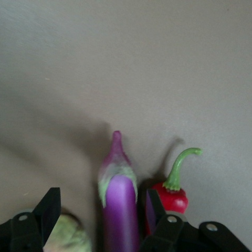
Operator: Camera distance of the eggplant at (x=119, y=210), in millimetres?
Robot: roughly 176 millimetres
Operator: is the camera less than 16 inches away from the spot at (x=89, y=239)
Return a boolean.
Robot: true
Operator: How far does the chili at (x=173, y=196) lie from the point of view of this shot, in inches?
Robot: roughly 7.9 inches
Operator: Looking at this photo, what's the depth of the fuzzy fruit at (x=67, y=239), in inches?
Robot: roughly 7.5 inches
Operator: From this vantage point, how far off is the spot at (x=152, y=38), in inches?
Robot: roughly 7.8 inches
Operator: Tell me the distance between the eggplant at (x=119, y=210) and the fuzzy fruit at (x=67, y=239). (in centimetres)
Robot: roughly 6.3 centimetres
